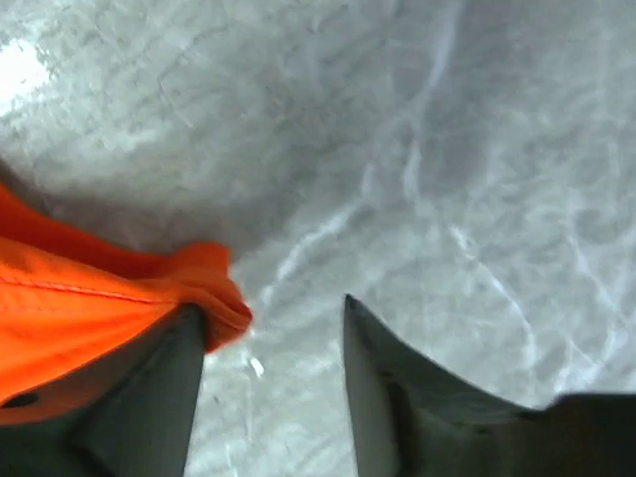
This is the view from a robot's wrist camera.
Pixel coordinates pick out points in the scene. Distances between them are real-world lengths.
Calculate the distance from the spot at (x=448, y=178) to the spot at (x=106, y=426).
Best guess: 0.143 metres.
From this vantage point, how far off is the spot at (x=515, y=196)?
Its depth is about 0.190 metres.
does the camera sit more than 0.31 metres from the spot at (x=277, y=382)
Answer yes or no.
No
